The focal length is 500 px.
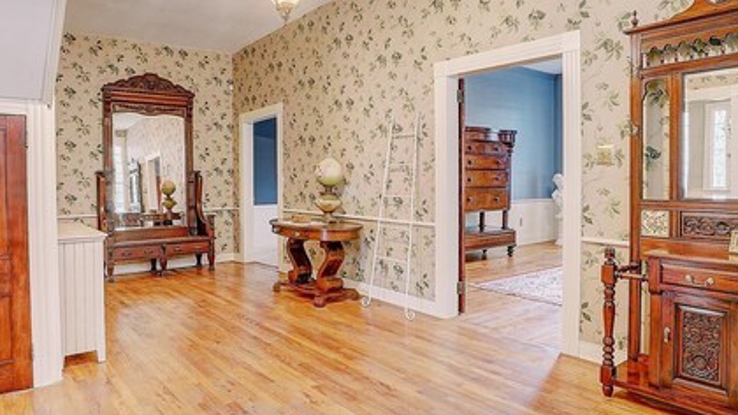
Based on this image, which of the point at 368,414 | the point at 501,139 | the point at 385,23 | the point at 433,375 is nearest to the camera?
the point at 368,414

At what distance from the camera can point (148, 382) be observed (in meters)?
2.92

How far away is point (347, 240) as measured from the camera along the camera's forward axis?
4728 mm

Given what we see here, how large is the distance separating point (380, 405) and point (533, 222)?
6.21m

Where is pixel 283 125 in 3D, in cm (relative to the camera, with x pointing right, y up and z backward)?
(-104, 100, -605)

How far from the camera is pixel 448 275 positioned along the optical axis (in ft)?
13.8

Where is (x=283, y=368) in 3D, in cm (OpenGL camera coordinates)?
(-53, -98, -312)

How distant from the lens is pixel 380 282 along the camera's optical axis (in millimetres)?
4799

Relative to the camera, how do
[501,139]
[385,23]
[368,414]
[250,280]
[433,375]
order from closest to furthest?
[368,414], [433,375], [385,23], [250,280], [501,139]

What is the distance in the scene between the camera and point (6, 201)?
2.72m

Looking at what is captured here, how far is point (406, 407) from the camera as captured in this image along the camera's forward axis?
261 centimetres

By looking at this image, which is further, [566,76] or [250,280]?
[250,280]

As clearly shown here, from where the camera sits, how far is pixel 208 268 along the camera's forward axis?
6.50 m

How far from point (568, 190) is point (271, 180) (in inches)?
229

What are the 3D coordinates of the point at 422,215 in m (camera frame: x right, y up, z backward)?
(0.46, -0.06, -4.36)

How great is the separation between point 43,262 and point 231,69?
15.4 feet

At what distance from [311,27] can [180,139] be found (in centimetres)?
241

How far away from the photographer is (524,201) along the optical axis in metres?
8.03

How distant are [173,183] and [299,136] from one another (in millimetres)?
1900

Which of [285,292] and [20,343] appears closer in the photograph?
[20,343]

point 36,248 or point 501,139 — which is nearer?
point 36,248

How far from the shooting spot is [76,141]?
588 centimetres

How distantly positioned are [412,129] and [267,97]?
2.58 metres
